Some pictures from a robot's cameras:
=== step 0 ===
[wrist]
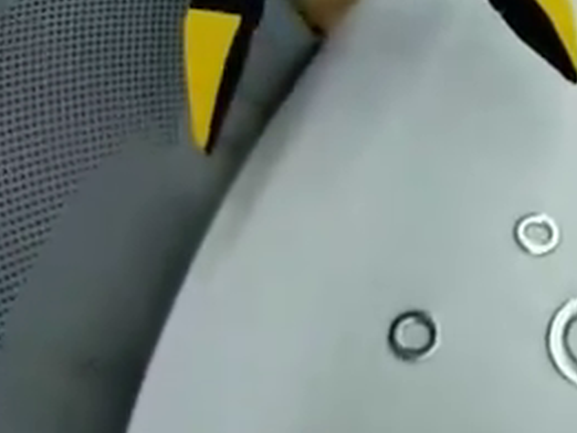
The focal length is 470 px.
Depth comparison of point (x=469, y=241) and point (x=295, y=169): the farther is point (x=295, y=169).
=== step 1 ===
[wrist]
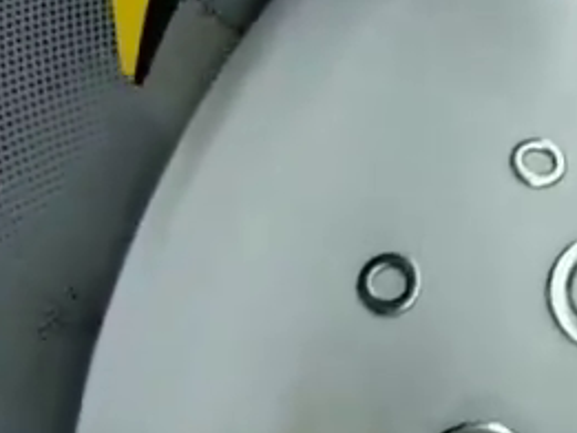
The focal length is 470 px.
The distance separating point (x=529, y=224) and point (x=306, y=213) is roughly 7.5 centimeters.
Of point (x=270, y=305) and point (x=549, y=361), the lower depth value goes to point (x=549, y=361).
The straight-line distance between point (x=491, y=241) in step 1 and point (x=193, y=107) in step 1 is 14.8 centimeters.
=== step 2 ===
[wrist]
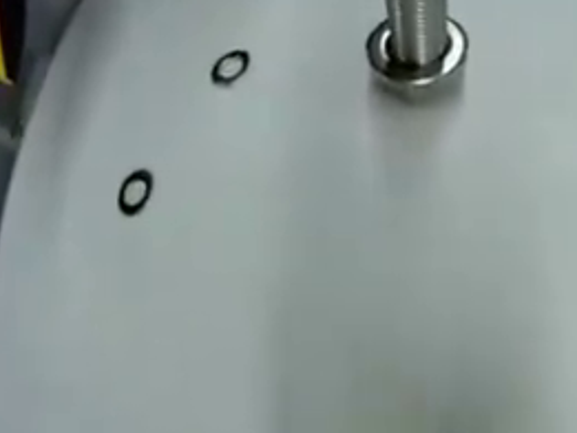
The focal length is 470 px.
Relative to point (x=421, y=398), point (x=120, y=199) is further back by 6.5 centimeters.
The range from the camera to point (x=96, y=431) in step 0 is 19.3 centimeters.
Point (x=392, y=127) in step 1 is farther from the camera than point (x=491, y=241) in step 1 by 3.0 centimeters.
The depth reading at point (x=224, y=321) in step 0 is 19.1 centimeters.
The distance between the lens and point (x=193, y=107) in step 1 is 21.6 centimeters.
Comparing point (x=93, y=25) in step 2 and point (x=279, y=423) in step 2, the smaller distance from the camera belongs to point (x=279, y=423) in step 2.
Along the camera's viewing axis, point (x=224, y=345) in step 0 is 18.5 centimeters out.
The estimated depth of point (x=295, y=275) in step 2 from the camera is 15.9 centimeters.
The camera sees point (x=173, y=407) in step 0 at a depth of 17.8 centimeters.
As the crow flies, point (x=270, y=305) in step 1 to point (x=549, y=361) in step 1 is 9.0 centimeters.
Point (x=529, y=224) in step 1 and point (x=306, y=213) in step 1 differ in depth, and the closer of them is point (x=529, y=224) in step 1.
